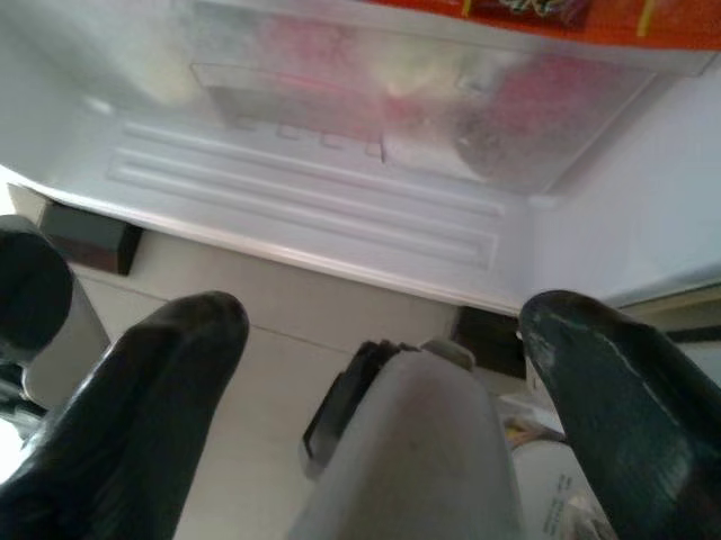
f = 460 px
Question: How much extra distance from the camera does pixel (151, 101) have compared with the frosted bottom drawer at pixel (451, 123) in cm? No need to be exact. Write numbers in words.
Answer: twelve centimetres

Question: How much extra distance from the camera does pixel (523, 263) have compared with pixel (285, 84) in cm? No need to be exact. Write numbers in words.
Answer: six centimetres

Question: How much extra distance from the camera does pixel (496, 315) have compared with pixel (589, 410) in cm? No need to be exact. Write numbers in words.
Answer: forty-one centimetres

